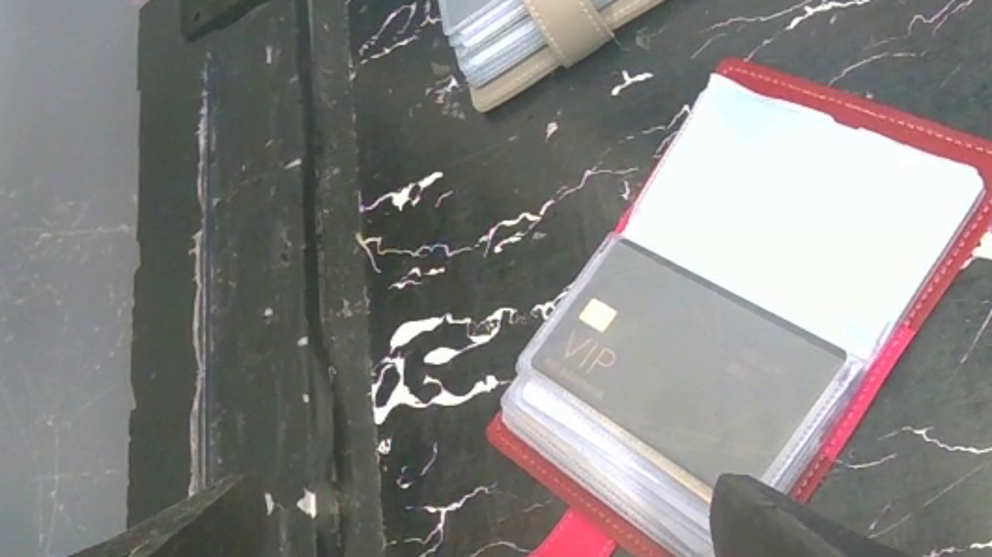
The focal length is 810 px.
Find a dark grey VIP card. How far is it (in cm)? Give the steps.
Pixel: (707, 376)
Edges: (638, 439), (729, 295)
Apparent size = sqrt((729 - 638)^2 + (439 - 295)^2) = 170 px
True size ≈ 5.2 cm
Distance from the camera = focal length * true size / apparent size = 810 * 5.2 / 170 = 24.8 cm
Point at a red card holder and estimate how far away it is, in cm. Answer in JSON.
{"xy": [591, 526], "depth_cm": 27.0}
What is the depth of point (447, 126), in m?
0.349
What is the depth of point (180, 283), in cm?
41.8
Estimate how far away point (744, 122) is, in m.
0.264
